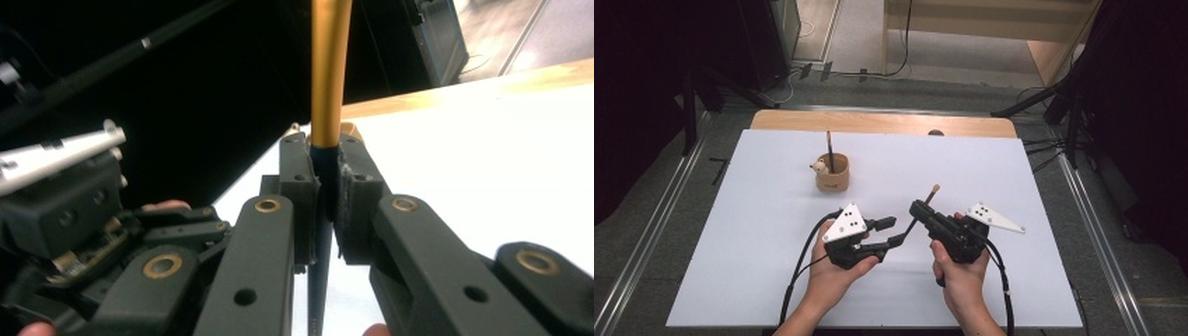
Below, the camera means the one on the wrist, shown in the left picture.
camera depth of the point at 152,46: 103 centimetres
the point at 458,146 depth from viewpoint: 34 centimetres
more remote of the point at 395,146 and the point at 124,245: The point at 395,146
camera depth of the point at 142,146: 107 centimetres
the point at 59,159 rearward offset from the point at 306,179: 6 centimetres
